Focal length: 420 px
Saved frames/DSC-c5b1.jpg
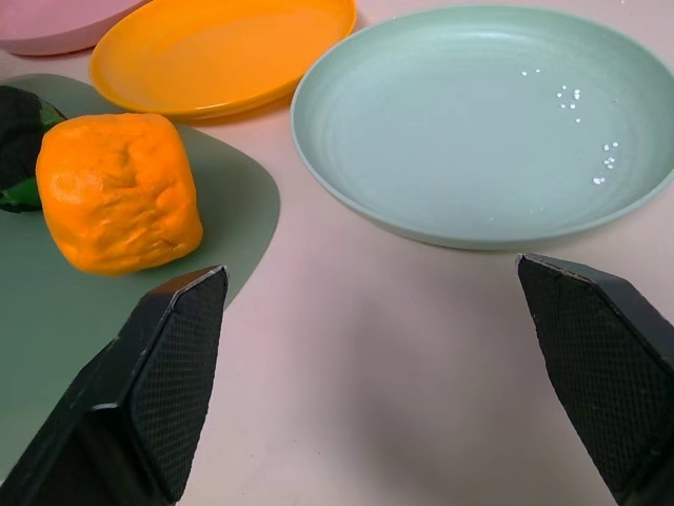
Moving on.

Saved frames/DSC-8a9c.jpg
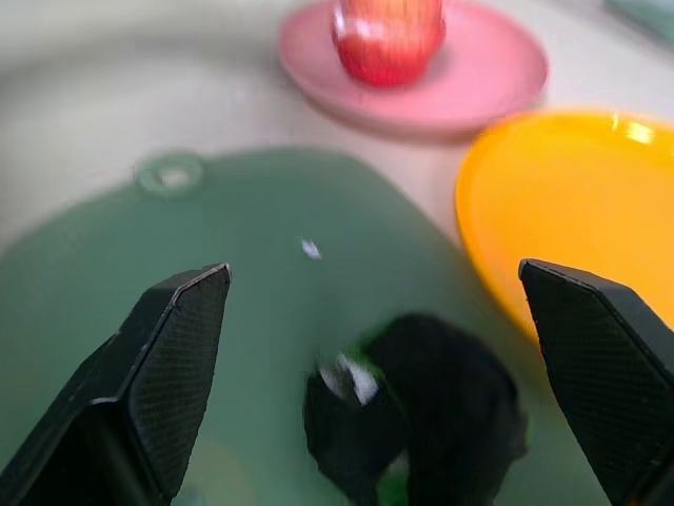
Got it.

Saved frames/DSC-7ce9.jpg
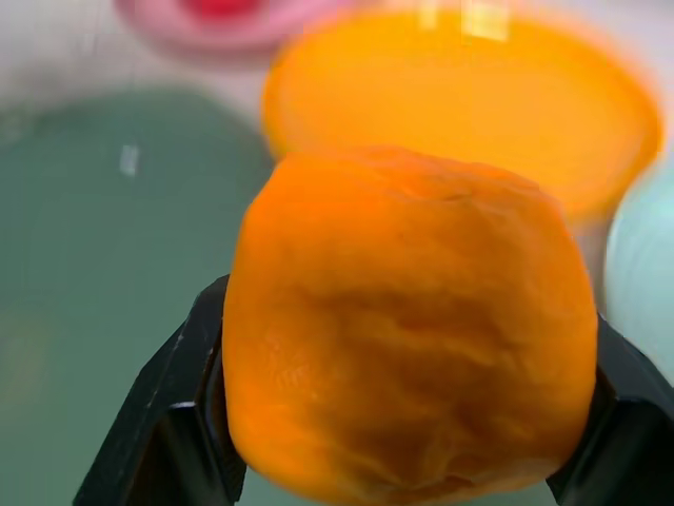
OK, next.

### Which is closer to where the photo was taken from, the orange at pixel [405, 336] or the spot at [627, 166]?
the orange at pixel [405, 336]

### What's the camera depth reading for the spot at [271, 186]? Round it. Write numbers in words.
six centimetres

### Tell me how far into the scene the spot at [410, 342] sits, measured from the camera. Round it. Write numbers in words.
five centimetres

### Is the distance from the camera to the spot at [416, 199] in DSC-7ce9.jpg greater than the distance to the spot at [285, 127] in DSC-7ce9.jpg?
no

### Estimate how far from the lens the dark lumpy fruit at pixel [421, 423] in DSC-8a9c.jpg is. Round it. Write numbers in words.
fourteen centimetres

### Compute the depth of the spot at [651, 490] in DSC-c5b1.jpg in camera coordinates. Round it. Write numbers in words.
six centimetres

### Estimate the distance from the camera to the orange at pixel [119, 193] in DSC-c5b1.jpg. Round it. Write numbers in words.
fifteen centimetres

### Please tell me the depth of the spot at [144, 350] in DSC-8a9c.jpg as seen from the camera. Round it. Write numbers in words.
six centimetres

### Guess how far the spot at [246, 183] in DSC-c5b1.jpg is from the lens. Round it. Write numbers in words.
twenty-three centimetres

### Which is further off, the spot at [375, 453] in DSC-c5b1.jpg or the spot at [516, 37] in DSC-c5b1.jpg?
the spot at [516, 37] in DSC-c5b1.jpg

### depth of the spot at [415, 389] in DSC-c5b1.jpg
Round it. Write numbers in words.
fifteen centimetres

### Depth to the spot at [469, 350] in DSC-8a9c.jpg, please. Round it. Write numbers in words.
sixteen centimetres

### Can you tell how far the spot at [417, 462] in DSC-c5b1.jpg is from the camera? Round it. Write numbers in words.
thirteen centimetres

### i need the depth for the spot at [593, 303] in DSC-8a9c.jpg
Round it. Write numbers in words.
seven centimetres

